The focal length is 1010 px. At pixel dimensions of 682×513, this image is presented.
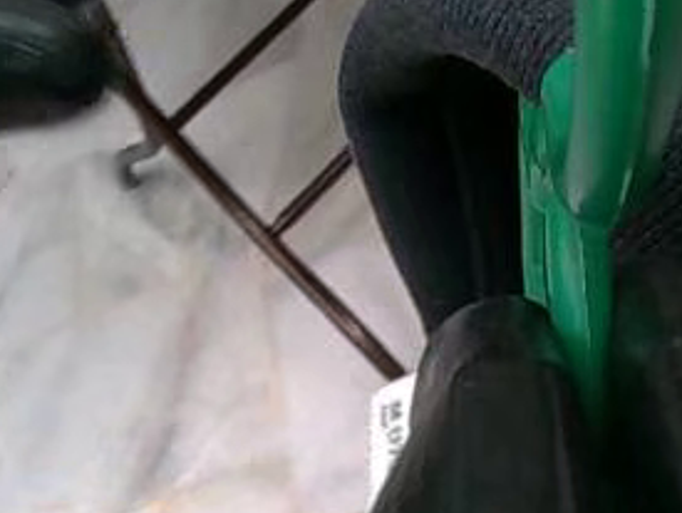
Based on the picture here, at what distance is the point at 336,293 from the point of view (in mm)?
1233

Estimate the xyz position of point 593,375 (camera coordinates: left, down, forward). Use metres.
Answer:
(-0.019, 0.009, 0.075)

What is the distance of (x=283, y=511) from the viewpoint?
41.30 inches

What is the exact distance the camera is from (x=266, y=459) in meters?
1.115

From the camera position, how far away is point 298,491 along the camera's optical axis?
1058 mm

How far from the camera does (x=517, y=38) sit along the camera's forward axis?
0.100 m

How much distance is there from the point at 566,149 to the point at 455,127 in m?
0.064

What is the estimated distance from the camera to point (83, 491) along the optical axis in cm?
122.8

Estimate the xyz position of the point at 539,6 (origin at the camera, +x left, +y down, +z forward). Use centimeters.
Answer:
(-1.9, -2.4, 9.9)

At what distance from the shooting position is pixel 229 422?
118.6 centimetres

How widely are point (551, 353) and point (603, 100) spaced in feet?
0.064

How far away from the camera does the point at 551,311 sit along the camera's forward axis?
3.21 inches

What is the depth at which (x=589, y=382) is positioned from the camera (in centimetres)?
7.5

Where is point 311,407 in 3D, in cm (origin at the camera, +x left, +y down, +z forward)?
(3.3, 17.2, 113.6)
